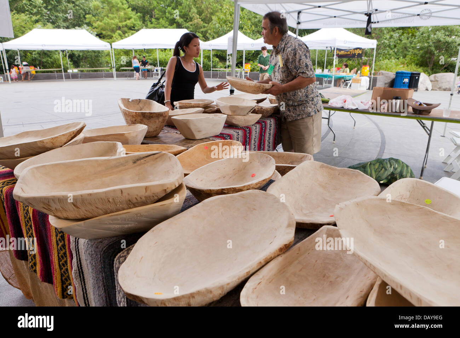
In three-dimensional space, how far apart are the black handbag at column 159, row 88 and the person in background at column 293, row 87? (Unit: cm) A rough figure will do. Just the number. 124
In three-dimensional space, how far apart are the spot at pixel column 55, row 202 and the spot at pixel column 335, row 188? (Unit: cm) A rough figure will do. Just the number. 150
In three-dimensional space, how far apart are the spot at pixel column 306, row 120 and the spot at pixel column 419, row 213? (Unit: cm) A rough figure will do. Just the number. 146
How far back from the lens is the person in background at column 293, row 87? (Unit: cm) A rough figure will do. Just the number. 304
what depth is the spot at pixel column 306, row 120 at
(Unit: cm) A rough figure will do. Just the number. 320
